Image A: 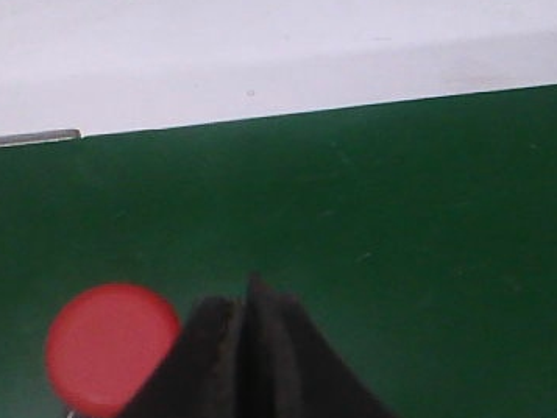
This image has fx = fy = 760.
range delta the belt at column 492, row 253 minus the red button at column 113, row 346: 70 millimeters.
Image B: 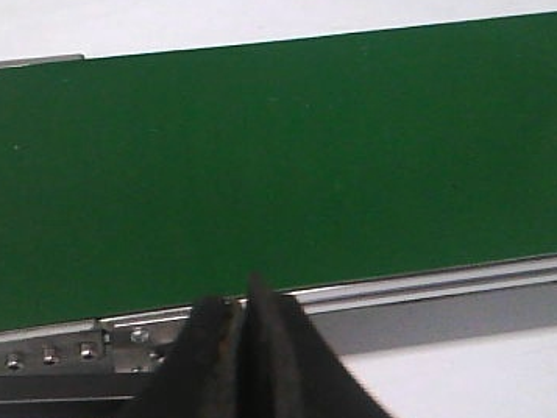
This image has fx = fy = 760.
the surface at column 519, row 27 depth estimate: 418 millimeters.
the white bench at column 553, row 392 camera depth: 374 millimeters.
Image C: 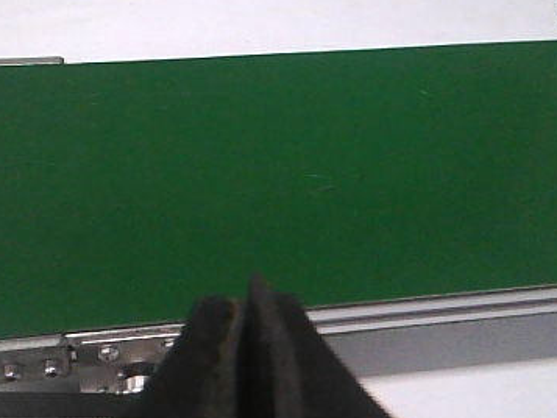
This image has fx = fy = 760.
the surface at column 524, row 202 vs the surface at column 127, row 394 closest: The surface at column 127, row 394.
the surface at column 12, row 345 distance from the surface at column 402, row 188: 181 millimeters.
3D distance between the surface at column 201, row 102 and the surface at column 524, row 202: 158 millimeters.
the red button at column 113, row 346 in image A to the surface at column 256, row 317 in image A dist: 138 millimeters.
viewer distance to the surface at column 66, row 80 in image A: 405 millimeters.
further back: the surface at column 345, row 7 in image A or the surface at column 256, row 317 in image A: The surface at column 345, row 7 in image A.
